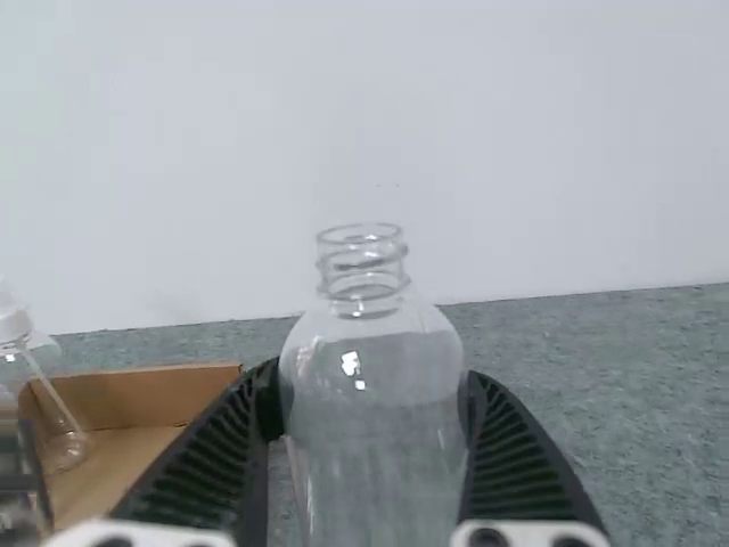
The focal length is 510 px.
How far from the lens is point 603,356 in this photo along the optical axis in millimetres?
466

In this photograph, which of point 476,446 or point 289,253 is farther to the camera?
point 289,253

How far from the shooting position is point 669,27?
45.1 cm

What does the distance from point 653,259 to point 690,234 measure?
4.5cm

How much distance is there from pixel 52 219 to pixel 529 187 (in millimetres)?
455

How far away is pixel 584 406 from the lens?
1.337 feet

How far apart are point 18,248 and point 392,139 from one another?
37.1cm

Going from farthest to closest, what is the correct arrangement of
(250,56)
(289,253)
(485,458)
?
1. (289,253)
2. (250,56)
3. (485,458)

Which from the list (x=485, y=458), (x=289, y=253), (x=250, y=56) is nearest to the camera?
(x=485, y=458)

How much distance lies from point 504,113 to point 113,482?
431 mm

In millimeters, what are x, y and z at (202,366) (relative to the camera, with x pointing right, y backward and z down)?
(-127, -376, 67)

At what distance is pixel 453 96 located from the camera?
462 millimetres

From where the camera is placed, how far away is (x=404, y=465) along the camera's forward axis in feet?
0.378

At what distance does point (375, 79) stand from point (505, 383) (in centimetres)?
28.5

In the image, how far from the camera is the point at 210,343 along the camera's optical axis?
0.502 metres

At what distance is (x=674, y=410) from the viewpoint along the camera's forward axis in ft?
1.311

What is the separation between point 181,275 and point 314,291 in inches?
5.26

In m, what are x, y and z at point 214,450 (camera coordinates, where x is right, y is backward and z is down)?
(-0.029, -0.094, 0.032)

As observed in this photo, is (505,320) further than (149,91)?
Yes

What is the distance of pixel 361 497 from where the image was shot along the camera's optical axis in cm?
11.7

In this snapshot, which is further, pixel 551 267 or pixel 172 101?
pixel 551 267

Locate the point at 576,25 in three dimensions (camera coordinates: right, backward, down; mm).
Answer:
(174, -444, -214)

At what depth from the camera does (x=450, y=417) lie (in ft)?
0.384
